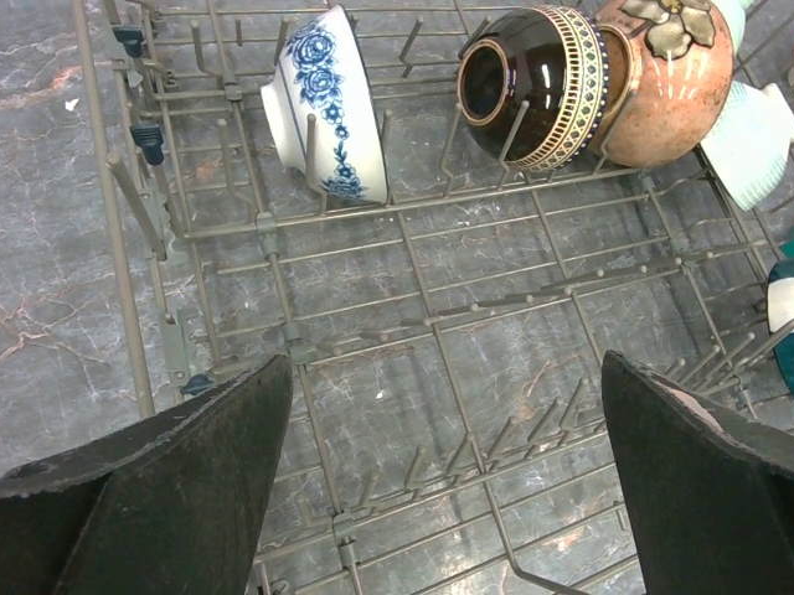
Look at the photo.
Could you tell me how long the bowl at (320, 86) is in the real world? Report lengths in centimeters. No need to be exact. Spell it out.
Answer:
ten centimetres
What's the z-distance of the bowl at (320, 86) from the camera? Report lengths in centimeters. No need to be exact. Spell it out.
Answer:
twenty-eight centimetres
